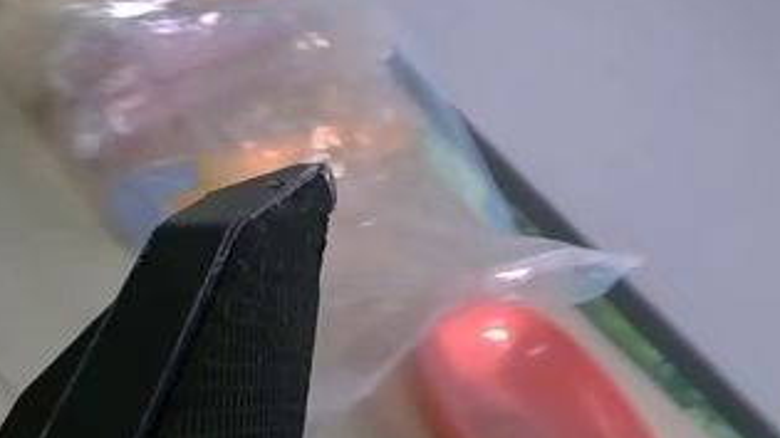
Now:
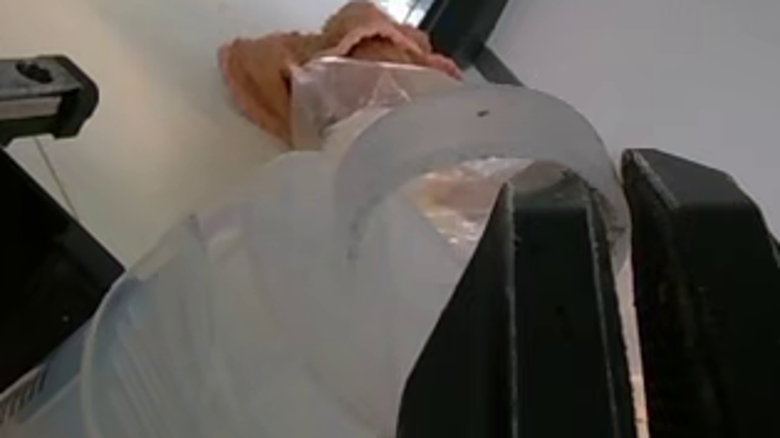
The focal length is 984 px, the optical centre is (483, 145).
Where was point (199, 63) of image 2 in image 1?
out of view
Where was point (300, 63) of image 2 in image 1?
out of view
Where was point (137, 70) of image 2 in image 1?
out of view
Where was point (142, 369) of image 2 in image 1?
out of view
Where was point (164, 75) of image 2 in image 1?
out of view
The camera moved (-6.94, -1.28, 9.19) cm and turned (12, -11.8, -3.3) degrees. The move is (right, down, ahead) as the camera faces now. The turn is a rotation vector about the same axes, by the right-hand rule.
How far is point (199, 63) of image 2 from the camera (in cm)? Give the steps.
Match in image 1: out of view, so can't triangulate
Depth ≈ 61.3 cm
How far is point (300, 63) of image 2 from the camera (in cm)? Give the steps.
Match in image 1: out of view, so can't triangulate
Depth ≈ 53.4 cm
